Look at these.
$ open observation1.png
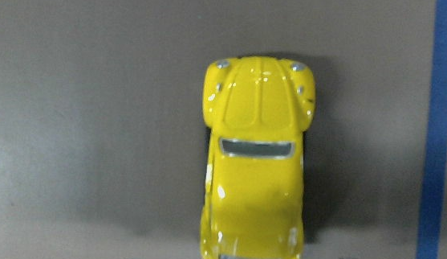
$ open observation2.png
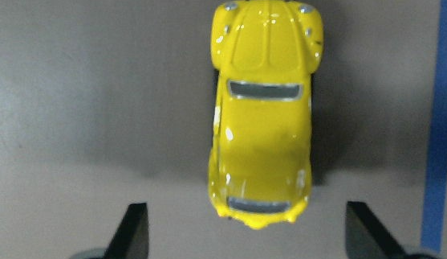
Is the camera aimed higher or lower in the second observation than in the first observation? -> lower
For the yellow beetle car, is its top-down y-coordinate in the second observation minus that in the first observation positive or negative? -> negative
